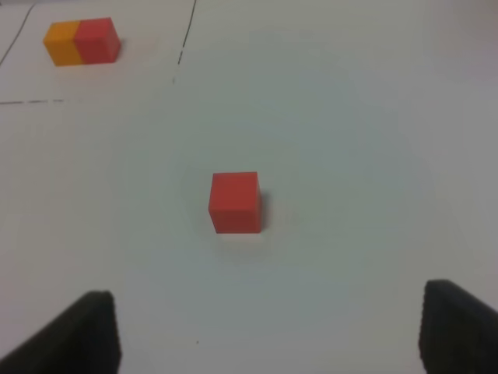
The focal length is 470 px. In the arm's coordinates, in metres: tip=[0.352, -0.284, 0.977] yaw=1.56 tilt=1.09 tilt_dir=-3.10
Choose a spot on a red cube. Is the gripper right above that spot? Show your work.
Red cube: at (236, 201)
Where the gripper would land: below the image
Offset right in the image ≈ -0.033 m
Offset up in the image ≈ 0.192 m
Image right, in the arm's axes = (cos(yaw), sin(yaw)) = (cos(1.56), sin(1.56)) = (0.011, 1.000)
Image up, in the arm's axes = (-sin(yaw), cos(yaw)) = (-1.000, 0.011)
Move = offset right × image right + offset up × image up = -0.033 × (0.011, 1.000) + 0.192 × (-1.000, 0.011) = (-0.192, -0.031) m
New position = tip + move = (0.352, -0.284) + (-0.192, -0.031) = (0.160, -0.315) m
Distance to move = √((-0.192)² + (-0.031)²) = 0.194 m
Lined up (within 0.02 m)? 0.194 ≥ 0.02, so no
